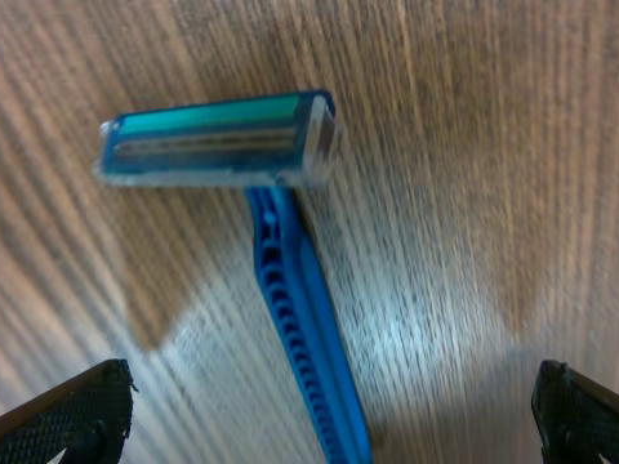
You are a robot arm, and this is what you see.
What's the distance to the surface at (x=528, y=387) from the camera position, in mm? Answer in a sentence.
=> The surface at (x=528, y=387) lies at roughly 110mm from the camera.
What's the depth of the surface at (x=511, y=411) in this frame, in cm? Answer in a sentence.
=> The surface at (x=511, y=411) lies at roughly 11.5cm from the camera.
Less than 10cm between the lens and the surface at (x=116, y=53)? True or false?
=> True
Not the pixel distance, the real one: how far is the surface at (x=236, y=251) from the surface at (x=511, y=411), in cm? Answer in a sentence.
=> The surface at (x=236, y=251) and the surface at (x=511, y=411) sit about 9.0cm from each other.
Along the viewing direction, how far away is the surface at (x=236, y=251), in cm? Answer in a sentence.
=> In this image, the depth of the surface at (x=236, y=251) is roughly 9.1cm.
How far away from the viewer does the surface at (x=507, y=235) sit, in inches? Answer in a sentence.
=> Relative to the camera, the surface at (x=507, y=235) sits at a depth of 3.5in.
